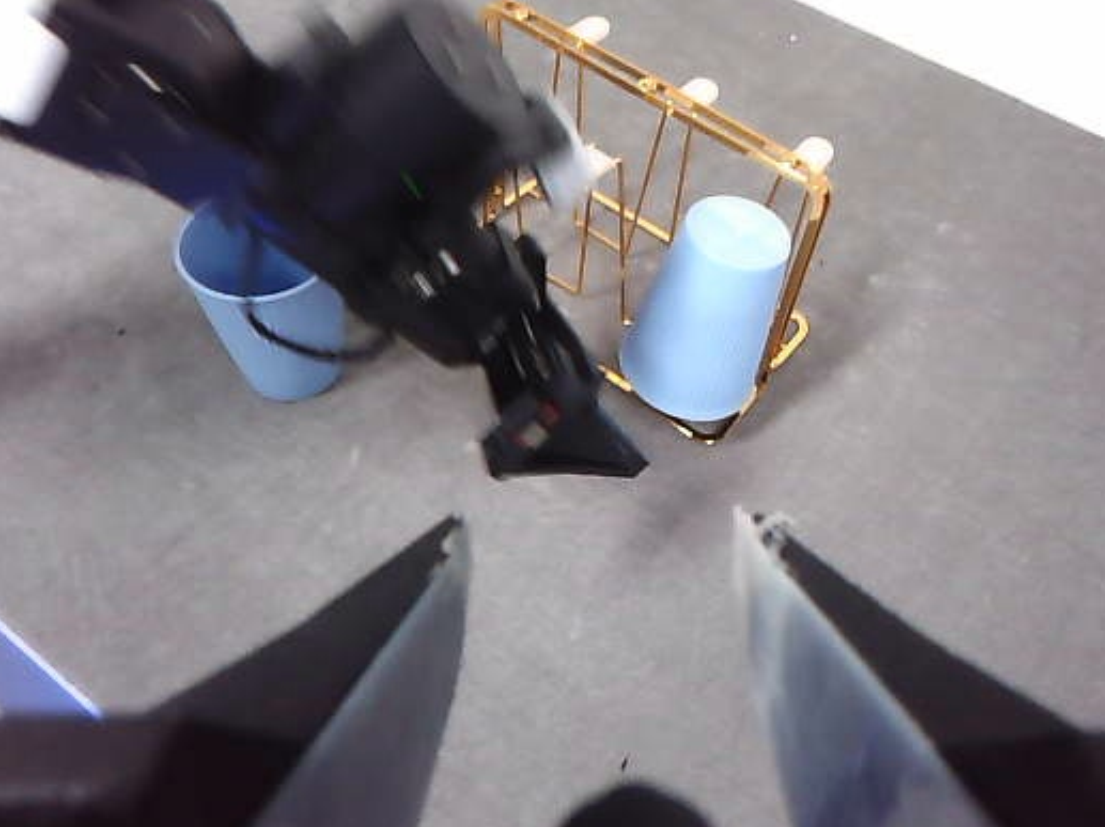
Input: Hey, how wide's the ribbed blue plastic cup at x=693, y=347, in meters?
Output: It measures about 0.066 meters.
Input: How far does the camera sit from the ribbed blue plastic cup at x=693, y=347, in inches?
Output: 20.1 inches, roughly.
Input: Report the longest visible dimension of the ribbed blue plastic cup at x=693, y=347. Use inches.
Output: Maybe 5.0 inches.
